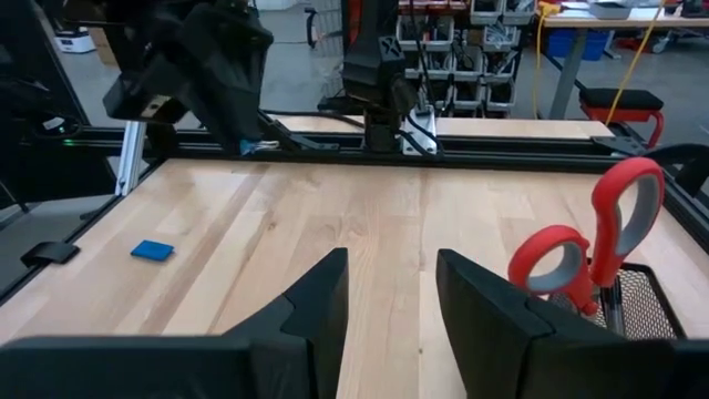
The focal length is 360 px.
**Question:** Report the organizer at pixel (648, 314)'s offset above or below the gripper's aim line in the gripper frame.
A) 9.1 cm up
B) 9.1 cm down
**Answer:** B)

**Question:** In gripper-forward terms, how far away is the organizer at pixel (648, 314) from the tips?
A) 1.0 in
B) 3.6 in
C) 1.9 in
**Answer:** B)

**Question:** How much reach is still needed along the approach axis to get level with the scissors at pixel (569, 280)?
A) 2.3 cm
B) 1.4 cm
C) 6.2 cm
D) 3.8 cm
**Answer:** C)

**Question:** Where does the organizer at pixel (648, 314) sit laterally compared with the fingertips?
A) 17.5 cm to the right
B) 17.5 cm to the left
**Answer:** A)

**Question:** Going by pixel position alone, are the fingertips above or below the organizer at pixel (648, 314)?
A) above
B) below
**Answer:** A)

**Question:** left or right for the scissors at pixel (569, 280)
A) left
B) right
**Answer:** B)

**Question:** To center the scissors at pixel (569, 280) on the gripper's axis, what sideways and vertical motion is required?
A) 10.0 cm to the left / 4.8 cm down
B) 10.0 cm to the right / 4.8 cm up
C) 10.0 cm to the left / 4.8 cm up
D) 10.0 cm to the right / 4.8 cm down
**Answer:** D)

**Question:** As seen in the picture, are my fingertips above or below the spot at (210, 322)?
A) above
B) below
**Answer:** A)

